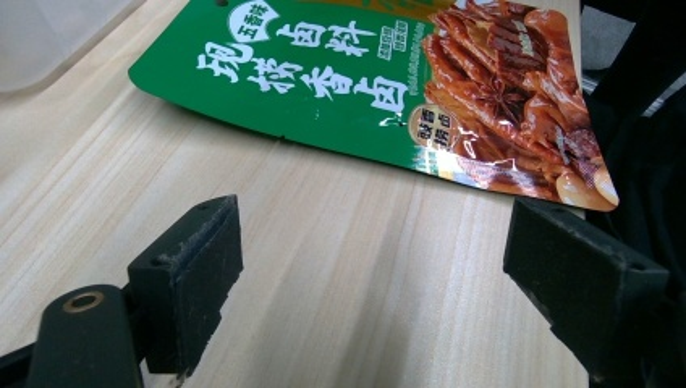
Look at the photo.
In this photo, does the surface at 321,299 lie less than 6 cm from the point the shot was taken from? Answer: No.
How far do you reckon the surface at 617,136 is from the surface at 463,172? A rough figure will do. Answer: 22 cm.
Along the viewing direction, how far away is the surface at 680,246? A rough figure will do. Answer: 20 cm.
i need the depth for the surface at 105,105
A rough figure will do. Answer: 16 cm.
